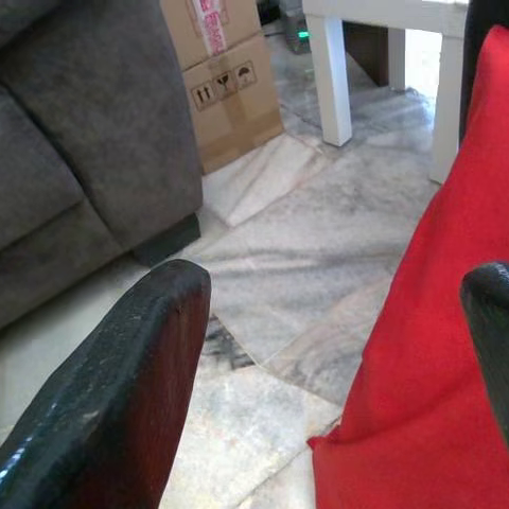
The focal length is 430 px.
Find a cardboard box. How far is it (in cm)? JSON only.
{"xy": [231, 90], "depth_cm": 92.0}
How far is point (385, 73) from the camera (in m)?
1.11
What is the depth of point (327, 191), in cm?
89.9
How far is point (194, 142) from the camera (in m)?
0.73
